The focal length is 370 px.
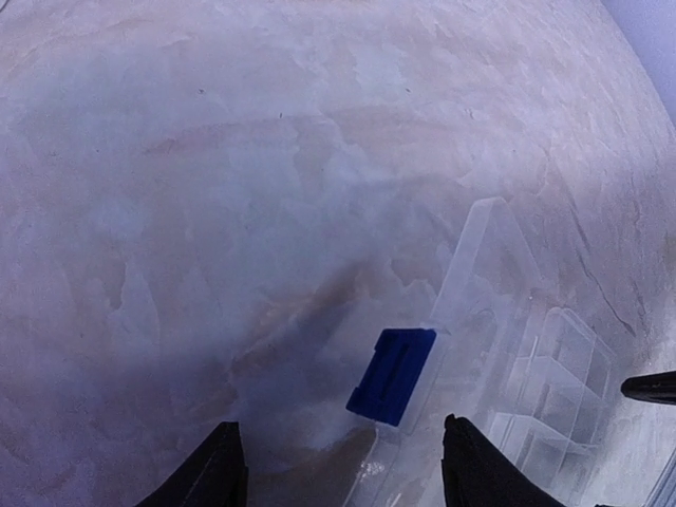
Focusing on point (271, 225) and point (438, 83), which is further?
point (438, 83)

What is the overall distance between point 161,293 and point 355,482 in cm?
8.5

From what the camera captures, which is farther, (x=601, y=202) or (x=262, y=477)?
(x=601, y=202)

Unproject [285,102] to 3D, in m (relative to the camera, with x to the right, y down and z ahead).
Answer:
(-0.020, -0.056, 0.131)

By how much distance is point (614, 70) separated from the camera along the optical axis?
317 millimetres

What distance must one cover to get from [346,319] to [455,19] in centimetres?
19.5

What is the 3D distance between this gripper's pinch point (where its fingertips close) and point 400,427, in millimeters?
31

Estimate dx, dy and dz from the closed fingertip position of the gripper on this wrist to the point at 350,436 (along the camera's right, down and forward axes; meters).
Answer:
(0.002, 0.008, 0.016)

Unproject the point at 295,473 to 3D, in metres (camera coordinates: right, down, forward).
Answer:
(-0.014, 0.067, 0.100)

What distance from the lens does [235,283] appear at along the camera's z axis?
109 millimetres

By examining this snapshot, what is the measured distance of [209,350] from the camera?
0.101 m

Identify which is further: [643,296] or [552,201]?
[643,296]

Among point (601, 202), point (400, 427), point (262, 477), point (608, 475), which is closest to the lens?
point (262, 477)

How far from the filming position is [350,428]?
111 mm

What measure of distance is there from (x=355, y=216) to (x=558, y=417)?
0.137m

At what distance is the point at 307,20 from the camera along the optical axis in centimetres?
14.6

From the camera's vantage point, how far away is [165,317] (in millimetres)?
98

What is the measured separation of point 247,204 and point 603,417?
0.217 metres

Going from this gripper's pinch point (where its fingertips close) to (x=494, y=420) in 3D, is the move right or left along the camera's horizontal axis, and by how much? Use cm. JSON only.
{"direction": "right", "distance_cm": 6.2}

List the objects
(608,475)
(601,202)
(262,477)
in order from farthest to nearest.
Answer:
(601,202) → (608,475) → (262,477)

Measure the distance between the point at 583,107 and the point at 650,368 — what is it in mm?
205

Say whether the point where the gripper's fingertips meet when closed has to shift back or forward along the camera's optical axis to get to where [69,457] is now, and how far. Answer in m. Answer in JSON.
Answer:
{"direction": "back", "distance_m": 0.018}

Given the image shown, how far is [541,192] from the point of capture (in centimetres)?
17.8

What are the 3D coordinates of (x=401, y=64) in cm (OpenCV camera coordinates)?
(3.0, -9.0, 16.0)

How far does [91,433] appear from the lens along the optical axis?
81 millimetres

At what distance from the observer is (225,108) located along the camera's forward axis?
0.396 ft

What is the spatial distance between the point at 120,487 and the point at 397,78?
188mm
